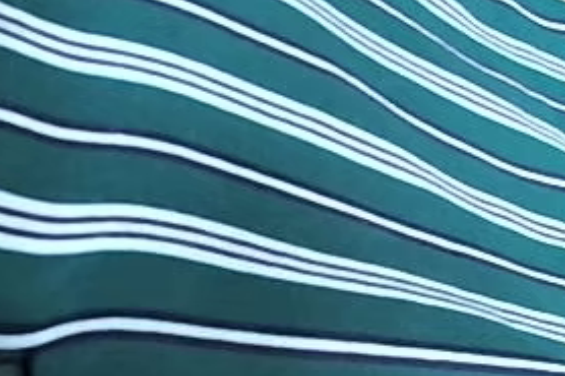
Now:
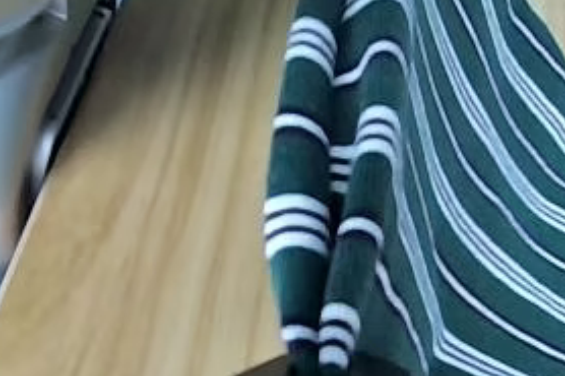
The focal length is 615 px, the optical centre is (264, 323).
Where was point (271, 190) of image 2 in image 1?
moved
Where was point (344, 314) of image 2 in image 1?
moved
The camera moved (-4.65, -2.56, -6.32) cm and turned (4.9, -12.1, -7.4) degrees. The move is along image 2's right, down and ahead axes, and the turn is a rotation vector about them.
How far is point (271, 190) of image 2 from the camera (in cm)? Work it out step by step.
Match in image 1: it moved, so can't triangulate
Estimated depth ≈ 10.8 cm
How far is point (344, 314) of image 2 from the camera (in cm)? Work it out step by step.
Match in image 1: it moved, so can't triangulate
Estimated depth ≈ 8.7 cm
